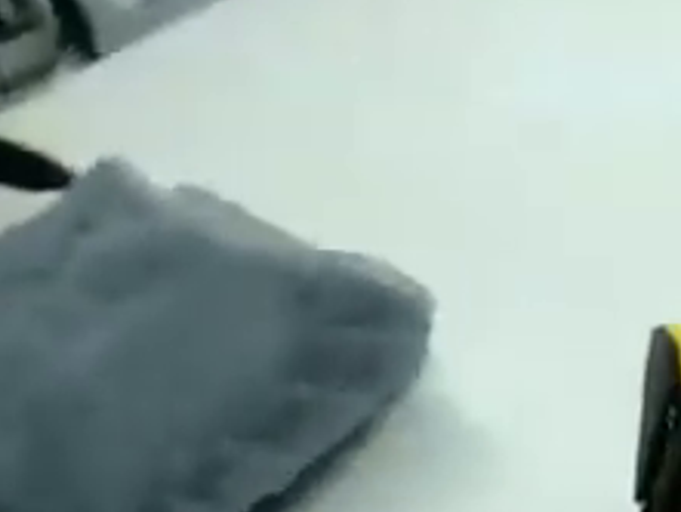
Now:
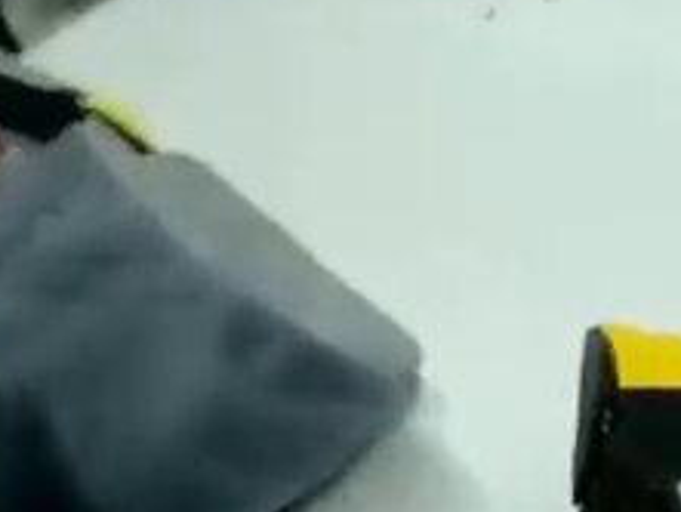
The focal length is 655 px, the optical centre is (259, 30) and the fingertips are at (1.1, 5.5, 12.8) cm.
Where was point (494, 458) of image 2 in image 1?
[503, 416]
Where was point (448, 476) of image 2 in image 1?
[461, 433]
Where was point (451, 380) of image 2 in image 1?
[454, 358]
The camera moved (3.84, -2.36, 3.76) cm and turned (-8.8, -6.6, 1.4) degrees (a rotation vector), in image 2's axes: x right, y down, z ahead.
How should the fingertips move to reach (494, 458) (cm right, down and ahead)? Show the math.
In image 1: (503, 416)
Lens distortion: too large to triangulate
Depth by eye ≈ 13.7 cm
Right of the camera ≈ 6.2 cm
Down from the camera ≈ 11.3 cm
From the fingertips = (right, down, depth) - fingertips = (6.2, 11.3, 13.7) - (1.1, 5.5, 12.8) = (5.1, 5.8, 0.9) cm
Between the fingers? no
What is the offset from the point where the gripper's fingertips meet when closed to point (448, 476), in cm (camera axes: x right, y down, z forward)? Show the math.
In image 1: (461, 433)
Lens distortion: too large to triangulate
Depth by eye ≈ 13.8 cm
Right of the camera ≈ 5.0 cm
Down from the camera ≈ 11.8 cm
From the fingertips = (right, down, depth) - fingertips = (5.0, 11.8, 13.8) - (1.1, 5.5, 12.8) = (3.9, 6.3, 1.0) cm
Between the fingers? no
